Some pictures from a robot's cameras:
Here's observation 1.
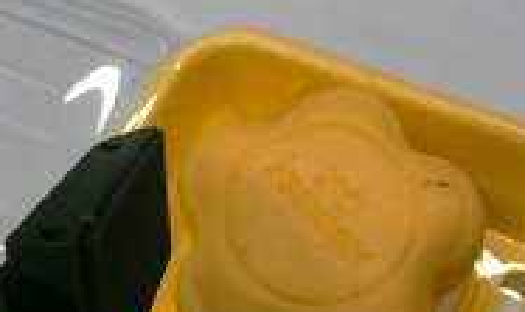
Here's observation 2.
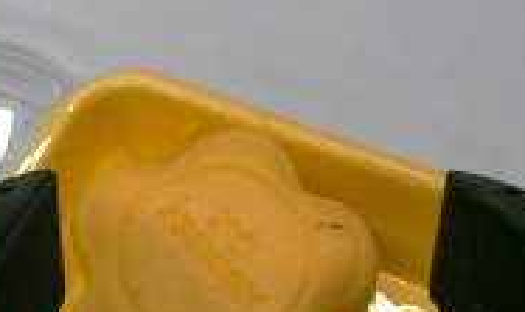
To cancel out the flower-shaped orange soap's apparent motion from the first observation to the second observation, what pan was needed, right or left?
left
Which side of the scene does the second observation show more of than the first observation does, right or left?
right
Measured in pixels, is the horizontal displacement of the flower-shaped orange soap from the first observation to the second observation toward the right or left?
left
